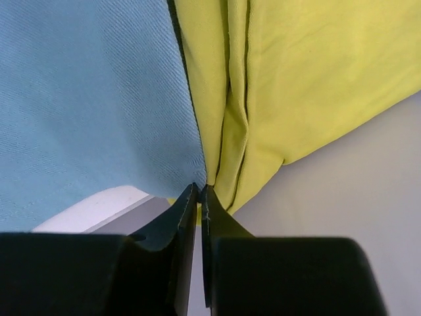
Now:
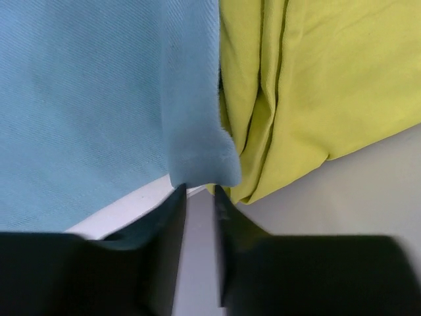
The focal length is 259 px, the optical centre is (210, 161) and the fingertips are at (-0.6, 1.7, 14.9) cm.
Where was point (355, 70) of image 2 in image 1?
[301, 83]
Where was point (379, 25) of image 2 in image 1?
[318, 43]
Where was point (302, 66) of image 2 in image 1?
[261, 82]
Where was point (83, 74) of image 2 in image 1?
[30, 85]
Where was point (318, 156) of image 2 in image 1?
[276, 162]
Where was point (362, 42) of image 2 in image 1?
[305, 58]
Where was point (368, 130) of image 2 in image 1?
[316, 136]
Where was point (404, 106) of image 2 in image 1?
[343, 113]
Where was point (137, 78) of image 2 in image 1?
[86, 93]
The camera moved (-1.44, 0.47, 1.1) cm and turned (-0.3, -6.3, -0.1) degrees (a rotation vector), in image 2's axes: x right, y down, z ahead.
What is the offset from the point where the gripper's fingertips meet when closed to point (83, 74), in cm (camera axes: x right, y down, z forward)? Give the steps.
Same point in image 1: (30, 85)
Lens distortion: small, but the parallax is too slight for a reliable depth
Estimated depth ≈ 14.3 cm
Right of the camera = (x - centre x) · depth / focal length = (83 - 210) · 14.3 / 259 = -7.0 cm
Down from the camera = (y - centre y) · depth / focal length = (74 - 161) · 14.3 / 259 = -4.8 cm
From the fingertips = (right, down, depth) - fingertips = (-7.0, -4.8, 14.3) - (-0.6, 1.7, 14.9) = (-6.4, -6.5, -0.6) cm
Between the fingers? no
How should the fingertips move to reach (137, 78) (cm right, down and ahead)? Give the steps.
Same point in image 1: (86, 93)
Lens distortion: small
Corrected for the turn = (86, 93) rotated by (0.3, 6.3, 0.1) degrees = (119, 94)
Shift in x = 119 - 137 = -18 px
Pixels from centre = 119 - 210 = -91 px
Depth = (focal length · move right - pixels from centre · move ahead) / shift = (259 · (-1.44) - (-91) · 1.1) / (-18) = (-372.96 - (-100.1)) / (-18) = -272.86 / (-18) = 15.2 cm
Right of the camera = (x - centre x) · depth / focal length = (137 - 210) · 15.2 / 259 = -4.3 cm
Down from the camera = (y - centre y) · depth / focal length = (78 - 161) · 15.2 / 259 = -4.9 cm
From the fingertips = (right, down, depth) - fingertips = (-4.3, -4.9, 15.2) - (-0.6, 1.7, 14.9) = (-3.7, -6.6, 0.3) cm
Between the fingers? no
